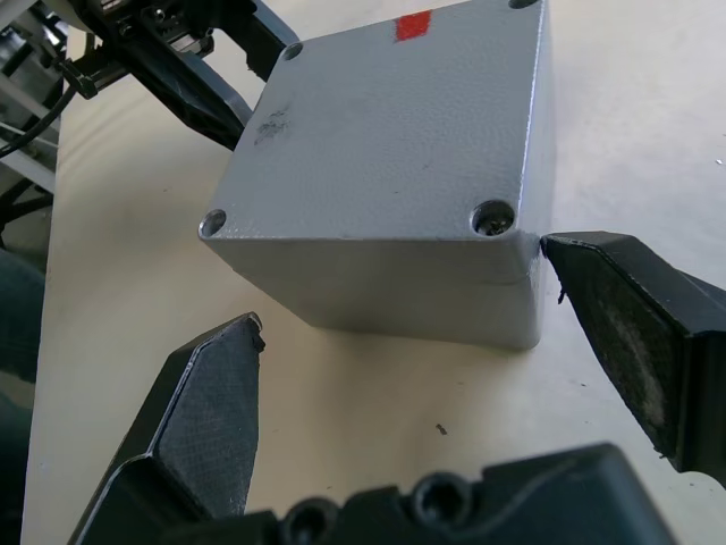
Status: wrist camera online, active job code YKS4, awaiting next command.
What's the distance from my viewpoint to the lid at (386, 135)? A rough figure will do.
0.10 m
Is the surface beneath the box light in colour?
Yes, it is.
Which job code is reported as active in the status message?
The active job code is YKS4.
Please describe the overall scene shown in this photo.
A grey box with recessed holes at the corners of its top and a red mark near one edge rests on a pale work surface. Black gripper fingers extend into view from the lower part of the photo, and further black mechanical parts reach towards the box from the upper left. A dark, cluttered background is visible beyond the left edge of the surface.
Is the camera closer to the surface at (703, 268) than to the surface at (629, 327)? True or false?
False
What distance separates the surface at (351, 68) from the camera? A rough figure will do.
0.12 m
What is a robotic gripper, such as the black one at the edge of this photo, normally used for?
It is normally used for grasping, holding and moving objects.
